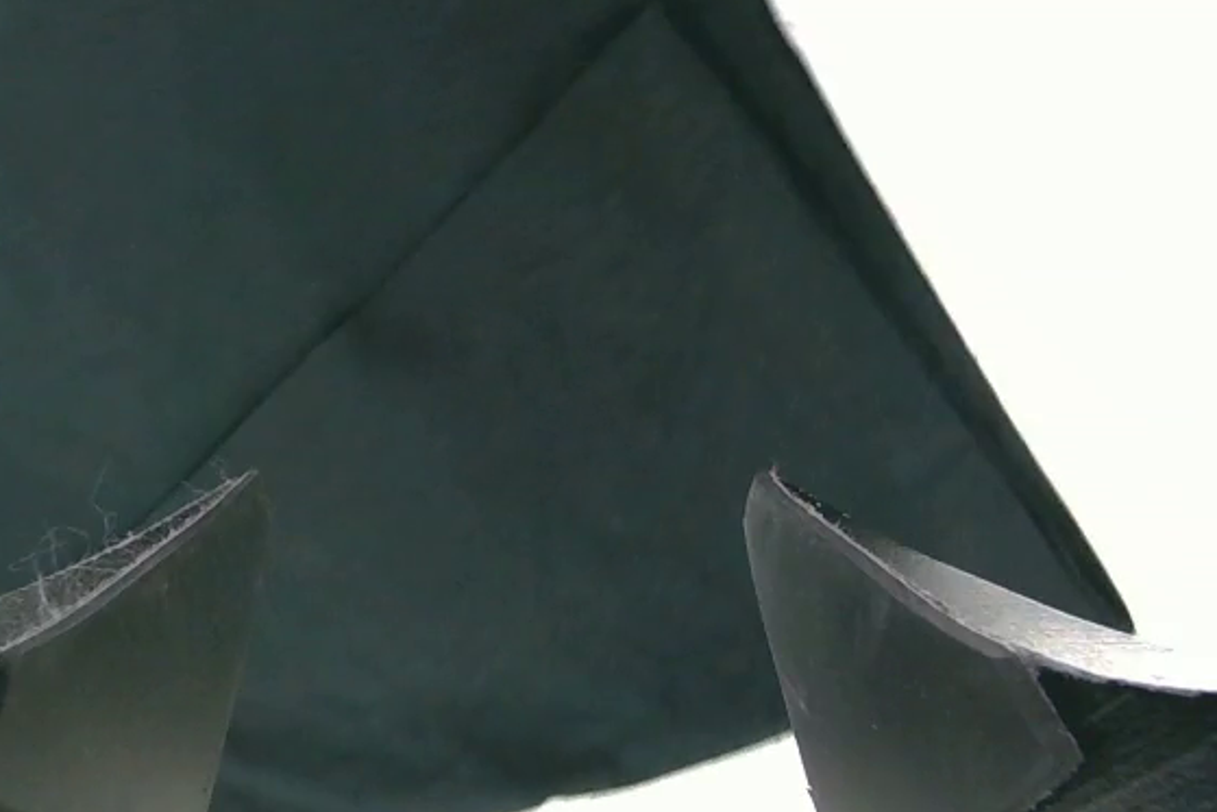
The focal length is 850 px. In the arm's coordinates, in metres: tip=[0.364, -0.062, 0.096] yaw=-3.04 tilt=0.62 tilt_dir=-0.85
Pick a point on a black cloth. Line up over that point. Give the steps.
Black cloth: pixel (425, 192)
Spot straight below the gripper: (631, 351)
Offset right in the image ≈ -0.057 m
Offset up in the image ≈ 0.038 m
Image right, in the arm's axes = (cos(yaw), sin(yaw)) = (cos(-3.04), sin(-3.04)) = (-0.995, -0.101)
Image up, in the arm's axes = (-sin(yaw), cos(yaw)) = (0.101, -0.995)
Move = offset right × image right + offset up × image up = -0.057 × (-0.995, -0.101) + 0.038 × (0.101, -0.995) = (0.061, -0.032) m
New position = tip + move = (0.364, -0.062) + (0.061, -0.032) = (0.425, -0.094) m
Distance to move = √(0.061² + (-0.032)²) = 0.069 m
Already lined up (within 0.02 m)? 0.069 ≥ 0.02, so no
